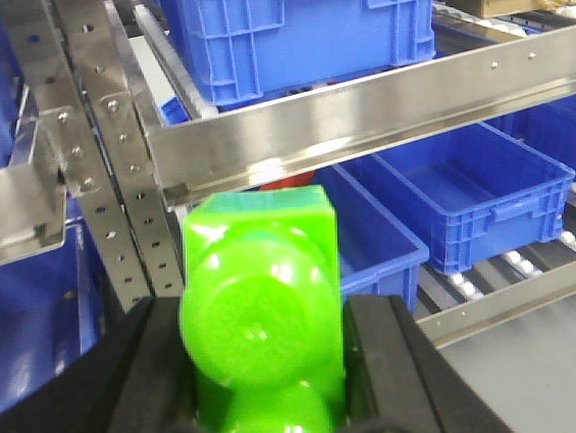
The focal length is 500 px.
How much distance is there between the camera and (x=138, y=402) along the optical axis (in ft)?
0.27

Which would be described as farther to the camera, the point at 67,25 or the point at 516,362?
the point at 516,362

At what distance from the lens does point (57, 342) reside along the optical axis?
1.09m

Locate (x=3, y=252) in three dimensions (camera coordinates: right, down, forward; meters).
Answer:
(-0.317, 0.040, 0.557)

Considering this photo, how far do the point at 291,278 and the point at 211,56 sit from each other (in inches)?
21.37

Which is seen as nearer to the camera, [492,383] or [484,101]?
[484,101]

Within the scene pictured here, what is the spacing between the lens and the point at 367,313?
104 mm

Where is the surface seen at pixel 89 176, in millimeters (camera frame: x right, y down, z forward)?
(-248, -50, 619)

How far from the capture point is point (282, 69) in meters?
0.62

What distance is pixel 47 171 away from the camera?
56.9cm

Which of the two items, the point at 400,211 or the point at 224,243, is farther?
the point at 400,211

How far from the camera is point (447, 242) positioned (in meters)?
1.11

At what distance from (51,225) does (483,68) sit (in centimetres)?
56.3

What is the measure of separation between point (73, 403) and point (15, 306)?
125.2 cm

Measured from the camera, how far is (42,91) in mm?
538

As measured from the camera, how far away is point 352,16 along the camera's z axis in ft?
2.00

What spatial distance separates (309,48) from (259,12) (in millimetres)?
80

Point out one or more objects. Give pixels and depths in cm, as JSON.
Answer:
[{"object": "steel shelf rail", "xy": [356, 116], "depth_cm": 60.8}, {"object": "green block", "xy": [259, 281], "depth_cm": 9.1}]
